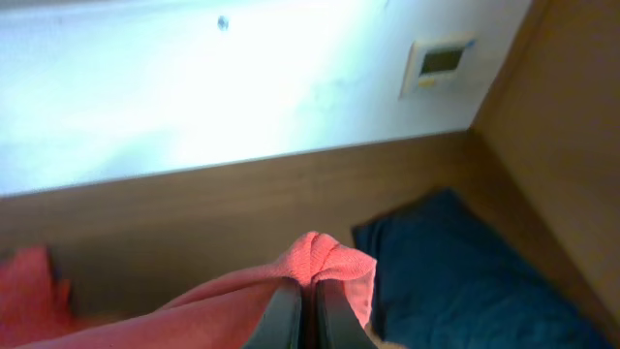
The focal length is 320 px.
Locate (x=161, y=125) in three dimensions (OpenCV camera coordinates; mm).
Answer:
(-302, -99, 649)

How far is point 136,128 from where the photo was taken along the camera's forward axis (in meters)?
0.643

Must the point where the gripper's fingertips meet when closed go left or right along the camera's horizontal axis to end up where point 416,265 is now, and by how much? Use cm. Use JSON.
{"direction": "right", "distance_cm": 20.0}

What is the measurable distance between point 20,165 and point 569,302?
1.094m

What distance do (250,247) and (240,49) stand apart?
1.225 ft

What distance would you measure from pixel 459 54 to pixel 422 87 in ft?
0.308

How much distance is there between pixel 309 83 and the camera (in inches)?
24.99

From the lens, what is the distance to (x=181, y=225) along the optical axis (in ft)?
2.173

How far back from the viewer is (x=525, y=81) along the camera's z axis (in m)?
0.640

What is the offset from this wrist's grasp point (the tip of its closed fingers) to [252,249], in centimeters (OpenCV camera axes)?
(-10.8, 11.6, 52.9)

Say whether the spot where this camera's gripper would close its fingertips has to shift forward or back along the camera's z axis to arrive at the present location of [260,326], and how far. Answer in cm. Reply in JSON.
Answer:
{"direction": "back", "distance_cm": 3.3}

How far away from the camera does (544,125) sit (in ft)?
2.008

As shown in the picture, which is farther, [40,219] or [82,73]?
[40,219]

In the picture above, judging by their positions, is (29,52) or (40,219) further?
(40,219)

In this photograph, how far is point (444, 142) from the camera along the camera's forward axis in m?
0.793

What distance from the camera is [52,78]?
53.6 cm

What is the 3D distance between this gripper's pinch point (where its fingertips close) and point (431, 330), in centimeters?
50.2

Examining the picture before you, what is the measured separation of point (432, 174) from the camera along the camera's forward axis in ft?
2.386

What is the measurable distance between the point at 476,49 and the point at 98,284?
2.865ft

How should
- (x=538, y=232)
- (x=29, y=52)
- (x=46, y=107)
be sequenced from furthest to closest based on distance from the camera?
1. (x=538, y=232)
2. (x=46, y=107)
3. (x=29, y=52)

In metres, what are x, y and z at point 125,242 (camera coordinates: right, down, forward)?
(-0.372, 0.142, 0.640)

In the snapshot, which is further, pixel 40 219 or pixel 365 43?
pixel 40 219

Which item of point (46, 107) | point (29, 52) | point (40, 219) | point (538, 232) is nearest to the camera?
point (29, 52)

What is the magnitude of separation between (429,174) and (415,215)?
13.3 centimetres

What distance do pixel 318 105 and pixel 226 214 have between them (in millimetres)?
308

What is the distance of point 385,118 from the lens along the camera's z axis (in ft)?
2.440

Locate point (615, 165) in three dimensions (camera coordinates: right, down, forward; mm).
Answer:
(493, -13, 498)
